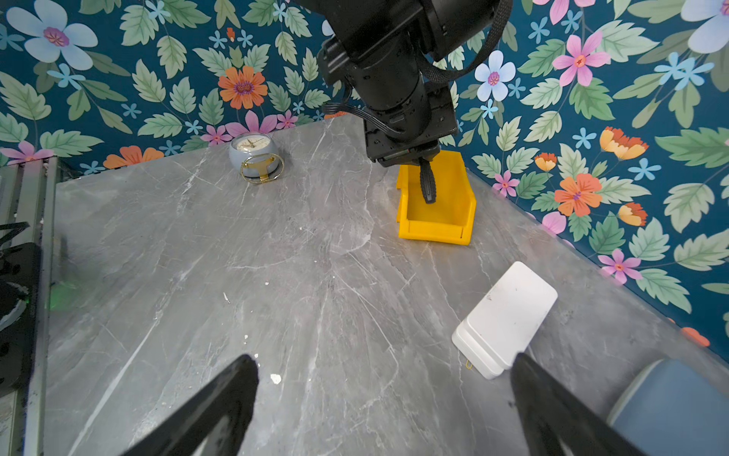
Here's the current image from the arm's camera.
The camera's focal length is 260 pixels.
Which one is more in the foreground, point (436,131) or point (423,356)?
Point (436,131) is closest.

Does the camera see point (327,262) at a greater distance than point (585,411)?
yes

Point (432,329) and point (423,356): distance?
3.7 centimetres

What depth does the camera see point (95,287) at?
33.3 centimetres.

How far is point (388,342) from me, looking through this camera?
I'd estimate 33.3 centimetres.

